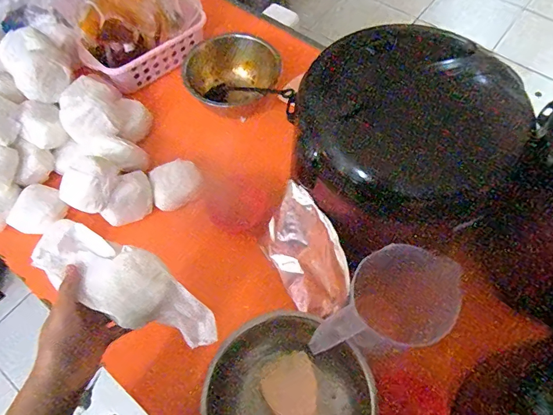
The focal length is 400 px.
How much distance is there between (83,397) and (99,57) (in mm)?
564

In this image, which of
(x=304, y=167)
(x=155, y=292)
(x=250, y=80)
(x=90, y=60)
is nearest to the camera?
(x=155, y=292)

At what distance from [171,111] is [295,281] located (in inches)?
15.79

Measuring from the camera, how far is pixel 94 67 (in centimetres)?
70.9

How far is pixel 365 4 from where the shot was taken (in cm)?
232.6

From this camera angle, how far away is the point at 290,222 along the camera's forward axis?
537mm

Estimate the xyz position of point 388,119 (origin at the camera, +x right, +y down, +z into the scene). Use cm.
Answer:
(12.9, -10.2, 47.6)

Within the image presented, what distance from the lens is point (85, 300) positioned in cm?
42.9

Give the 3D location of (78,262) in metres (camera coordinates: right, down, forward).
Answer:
(-0.225, 0.063, 0.445)

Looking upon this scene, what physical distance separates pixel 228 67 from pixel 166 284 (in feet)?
1.57

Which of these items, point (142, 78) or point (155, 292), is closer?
point (155, 292)

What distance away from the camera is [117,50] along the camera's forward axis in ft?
2.31

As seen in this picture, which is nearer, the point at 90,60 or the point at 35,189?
the point at 35,189

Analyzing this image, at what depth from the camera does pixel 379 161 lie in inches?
18.68

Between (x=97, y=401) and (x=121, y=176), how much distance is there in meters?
0.33

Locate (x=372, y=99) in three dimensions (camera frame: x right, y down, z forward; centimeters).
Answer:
(11.1, -12.7, 47.9)

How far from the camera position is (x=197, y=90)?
2.544 feet

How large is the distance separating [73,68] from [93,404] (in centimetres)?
56.0

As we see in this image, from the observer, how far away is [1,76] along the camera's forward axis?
25.75 inches

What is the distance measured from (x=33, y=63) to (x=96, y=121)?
14.7 cm

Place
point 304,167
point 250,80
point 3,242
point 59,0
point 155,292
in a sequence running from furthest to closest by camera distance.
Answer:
point 59,0
point 250,80
point 3,242
point 304,167
point 155,292

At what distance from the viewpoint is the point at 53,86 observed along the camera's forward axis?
0.70 metres
